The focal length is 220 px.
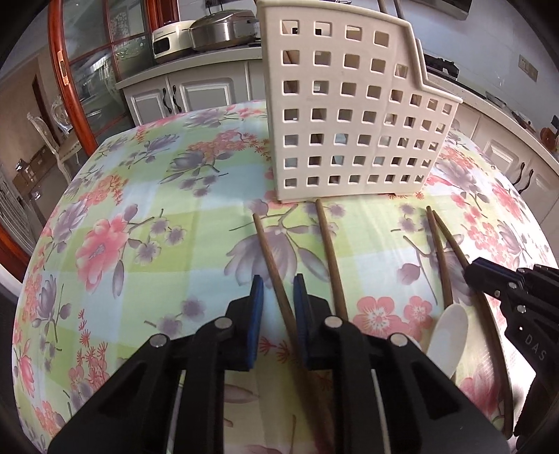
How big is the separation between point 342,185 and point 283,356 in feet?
0.423

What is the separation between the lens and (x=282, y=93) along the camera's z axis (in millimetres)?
102

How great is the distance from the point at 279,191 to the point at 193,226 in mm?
74

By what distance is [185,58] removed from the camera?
2.067 feet

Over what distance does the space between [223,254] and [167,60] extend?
1.209 meters

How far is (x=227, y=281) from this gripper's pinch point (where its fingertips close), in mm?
33

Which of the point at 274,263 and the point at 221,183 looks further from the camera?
the point at 221,183

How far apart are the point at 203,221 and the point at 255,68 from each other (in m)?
0.624

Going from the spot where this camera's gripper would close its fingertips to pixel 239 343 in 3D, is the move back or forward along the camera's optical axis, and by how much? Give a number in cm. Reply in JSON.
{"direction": "back", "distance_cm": 6.0}

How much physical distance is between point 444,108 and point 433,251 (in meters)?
0.115

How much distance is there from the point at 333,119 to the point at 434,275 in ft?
0.436

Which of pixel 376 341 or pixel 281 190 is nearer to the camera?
pixel 376 341

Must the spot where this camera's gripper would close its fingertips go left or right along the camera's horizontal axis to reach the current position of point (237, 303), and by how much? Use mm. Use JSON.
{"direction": "left", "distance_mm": 19}

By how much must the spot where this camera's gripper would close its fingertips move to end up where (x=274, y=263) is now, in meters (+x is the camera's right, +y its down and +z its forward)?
(-0.003, -0.013, 0.011)

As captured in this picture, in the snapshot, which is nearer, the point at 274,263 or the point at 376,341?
the point at 376,341

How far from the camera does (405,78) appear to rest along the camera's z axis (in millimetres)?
90

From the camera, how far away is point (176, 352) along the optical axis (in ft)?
0.212

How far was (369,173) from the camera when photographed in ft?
0.507

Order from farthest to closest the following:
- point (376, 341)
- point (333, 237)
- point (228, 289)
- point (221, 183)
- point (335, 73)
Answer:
point (221, 183)
point (333, 237)
point (228, 289)
point (335, 73)
point (376, 341)

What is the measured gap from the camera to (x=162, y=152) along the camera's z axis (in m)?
0.248

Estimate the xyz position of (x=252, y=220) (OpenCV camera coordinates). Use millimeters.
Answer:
(-20, -7, 167)

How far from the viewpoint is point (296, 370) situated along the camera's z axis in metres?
0.100

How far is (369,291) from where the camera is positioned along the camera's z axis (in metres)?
0.127

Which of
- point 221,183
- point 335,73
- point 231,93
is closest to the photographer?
point 335,73

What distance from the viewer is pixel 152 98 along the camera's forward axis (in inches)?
28.88

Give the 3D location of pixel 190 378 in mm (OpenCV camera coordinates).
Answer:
(-26, 44, 49)

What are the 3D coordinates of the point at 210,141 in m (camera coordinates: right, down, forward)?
(-0.088, -0.115, 0.254)
